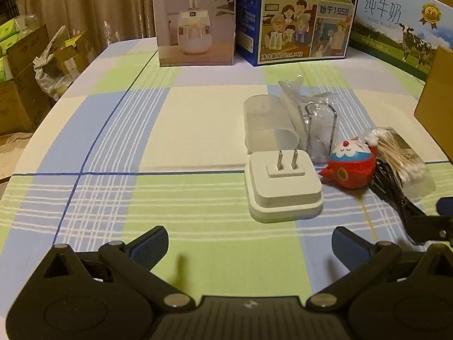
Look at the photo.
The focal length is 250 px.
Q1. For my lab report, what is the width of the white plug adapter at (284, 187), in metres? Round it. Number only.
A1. 0.06

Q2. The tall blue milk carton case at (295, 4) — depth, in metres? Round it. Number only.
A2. 0.36

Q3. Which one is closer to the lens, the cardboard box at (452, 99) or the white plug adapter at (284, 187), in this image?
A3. white plug adapter

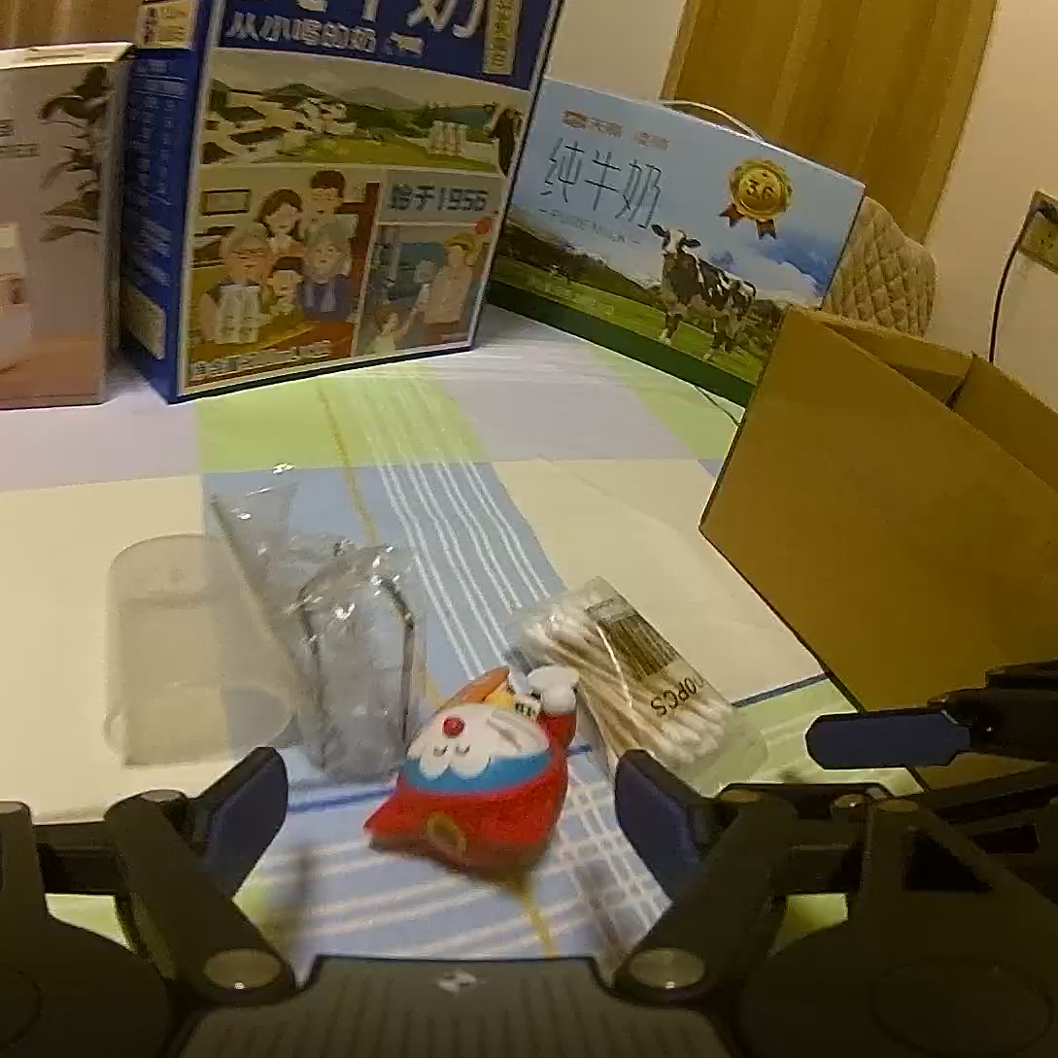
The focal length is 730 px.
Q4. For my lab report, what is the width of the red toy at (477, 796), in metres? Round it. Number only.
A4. 0.04

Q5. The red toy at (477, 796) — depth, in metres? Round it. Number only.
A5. 0.18

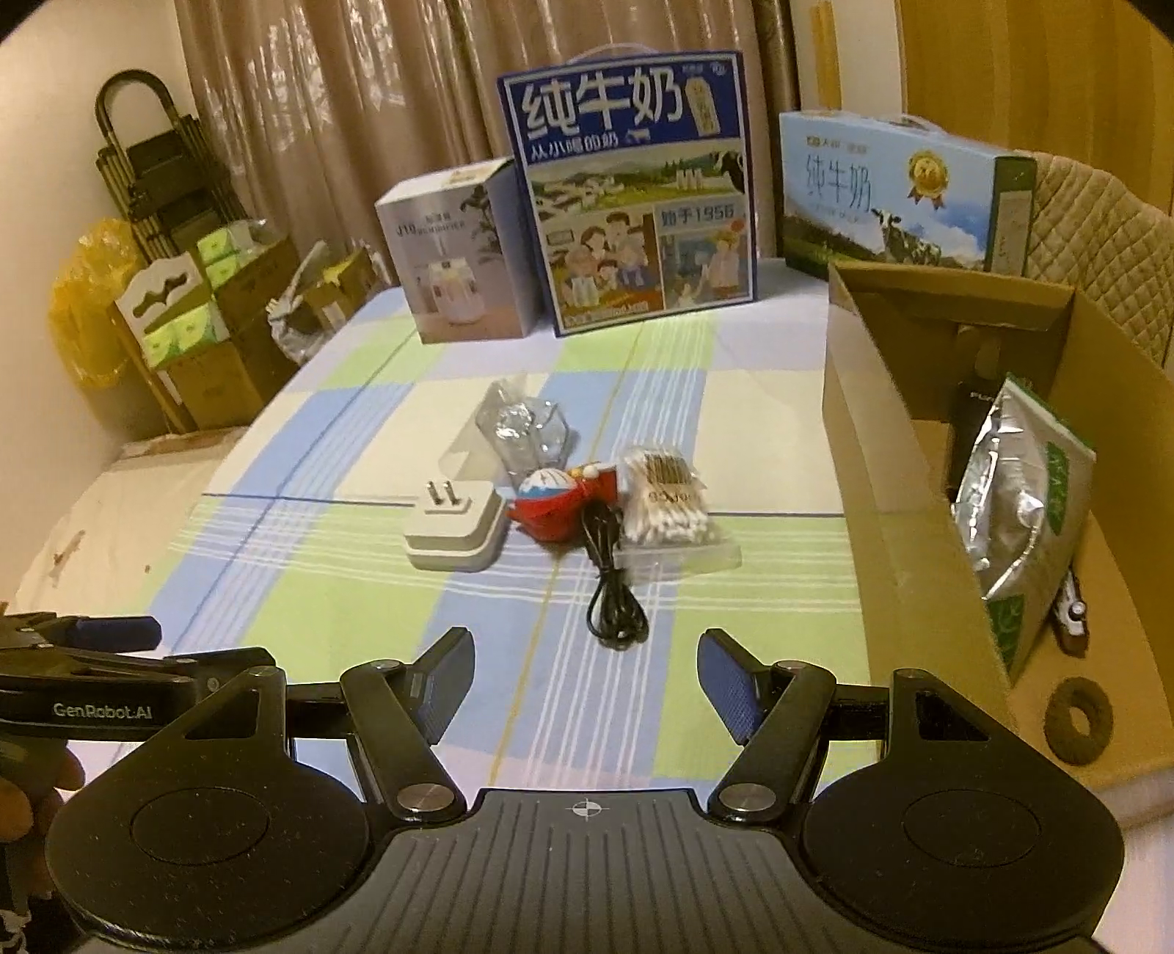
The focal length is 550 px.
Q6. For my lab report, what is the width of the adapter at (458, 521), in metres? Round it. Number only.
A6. 0.07

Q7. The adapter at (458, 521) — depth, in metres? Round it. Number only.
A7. 0.35

